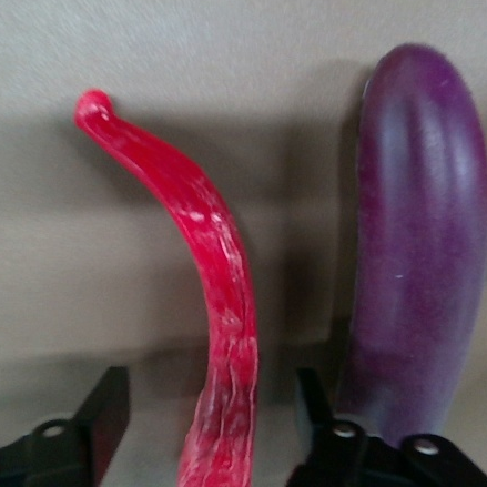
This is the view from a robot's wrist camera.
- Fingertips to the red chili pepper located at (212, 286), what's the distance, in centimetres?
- 5.0 cm.
